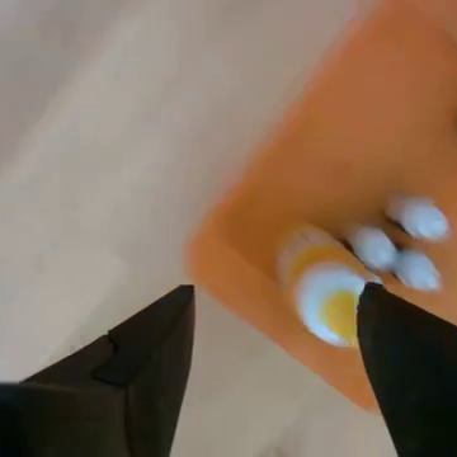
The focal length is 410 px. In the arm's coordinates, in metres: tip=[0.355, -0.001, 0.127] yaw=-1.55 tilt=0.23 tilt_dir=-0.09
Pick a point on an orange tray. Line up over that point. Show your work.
Orange tray: at (367, 144)
Going straight down, the gripper lands at: (238, 238)
Offset right in the image ~ 0.072 m
Offset up in the image ~ 0.054 m
Image right, in the arm's axes = (cos(yaw), sin(yaw)) = (cos(-1.55), sin(-1.55)) = (0.021, -1.000)
Image up, in the arm's axes = (-sin(yaw), cos(yaw)) = (1.000, 0.021)
Move = offset right * image right + offset up * image up = 0.072 * (0.021, -1.000) + 0.054 * (1.000, 0.021) = (0.056, -0.071) m
New position = tip + move = (0.355, -0.001) + (0.056, -0.071) = (0.411, -0.072) m
Distance to move = sqrt(0.056**2 + (-0.071)**2) = 0.090 m
Lined up before the move (within 0.02 m)? 0.090 >= 0.02, so no
